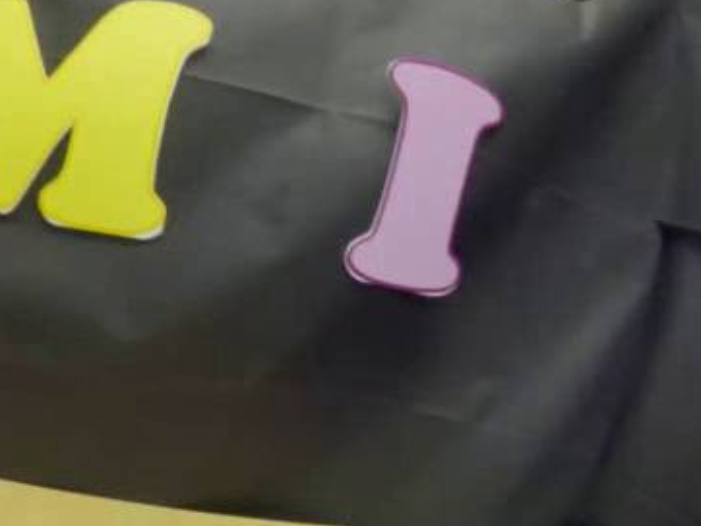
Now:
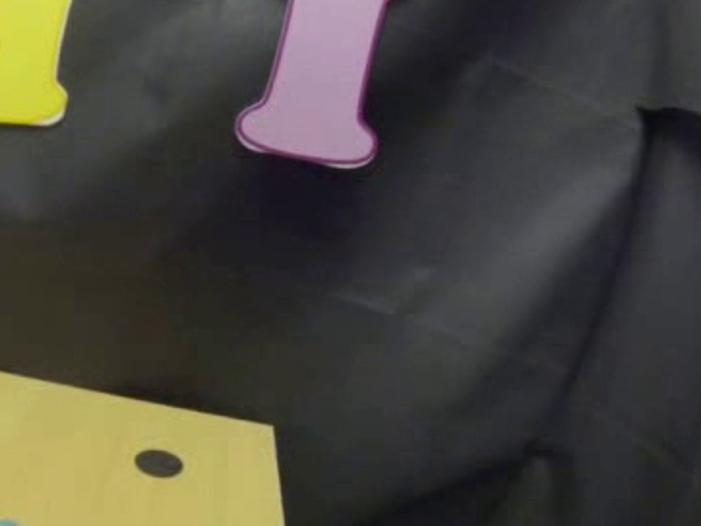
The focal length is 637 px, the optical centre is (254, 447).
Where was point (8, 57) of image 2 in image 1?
[94, 154]
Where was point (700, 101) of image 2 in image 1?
out of view
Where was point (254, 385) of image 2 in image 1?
[331, 492]
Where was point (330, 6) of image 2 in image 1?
[433, 140]
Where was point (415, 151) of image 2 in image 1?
[482, 272]
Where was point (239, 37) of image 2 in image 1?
[349, 165]
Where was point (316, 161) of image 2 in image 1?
[411, 290]
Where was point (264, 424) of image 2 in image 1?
out of view
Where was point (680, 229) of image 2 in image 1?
[696, 331]
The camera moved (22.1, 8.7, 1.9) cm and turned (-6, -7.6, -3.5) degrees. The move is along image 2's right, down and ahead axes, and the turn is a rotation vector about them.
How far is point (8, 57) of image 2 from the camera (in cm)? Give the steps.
Same point in image 1: (94, 154)
Lens distortion: too large to triangulate
Estimated depth ~ 58.0 cm
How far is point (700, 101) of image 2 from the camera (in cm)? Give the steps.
Same point in image 1: out of view, so can't triangulate
Estimated depth ~ 54.2 cm
